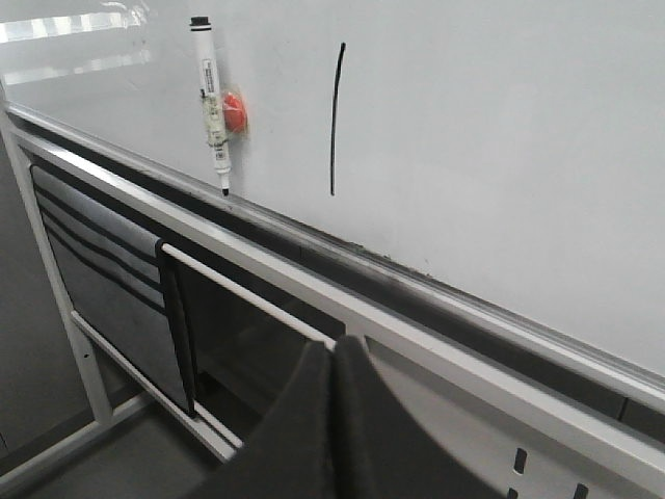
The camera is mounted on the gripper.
the point at <19, 183>-the point at <61, 365> closer to camera:
point at <19, 183>
the point at <28, 480> range from camera (inches):
45
the point at <437, 251> depth (from camera) (inches):
13
